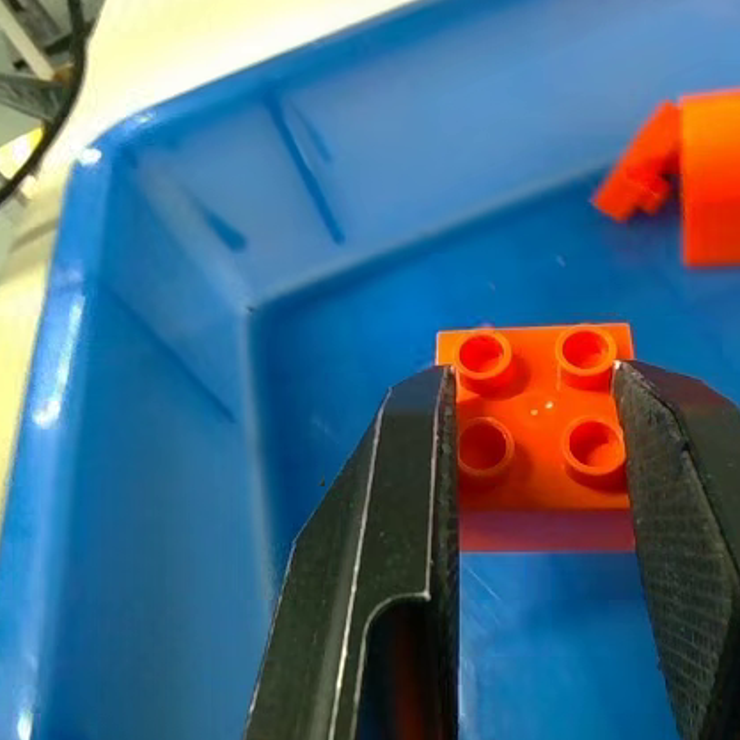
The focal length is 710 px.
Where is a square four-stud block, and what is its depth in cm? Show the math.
Location: (540, 423)
Edge pixels: (534, 327), (534, 551)
Span in the image = 551 - 327 = 224 px
Physical span ~ 3.4 cm
Depth = focal length * physical span / span in the image = 710 * 3.4 / 224 = 10.8 cm
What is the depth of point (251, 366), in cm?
18.8
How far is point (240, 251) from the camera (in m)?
0.193
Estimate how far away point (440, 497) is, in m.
0.068
